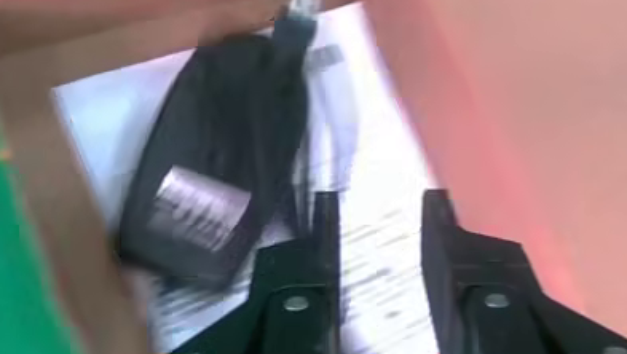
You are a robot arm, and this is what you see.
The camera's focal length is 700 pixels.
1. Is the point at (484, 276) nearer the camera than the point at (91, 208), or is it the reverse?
the point at (484, 276)
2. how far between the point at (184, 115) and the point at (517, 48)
14.1 centimeters
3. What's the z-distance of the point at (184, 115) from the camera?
27.9 centimeters
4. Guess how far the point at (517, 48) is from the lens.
29.2 centimeters
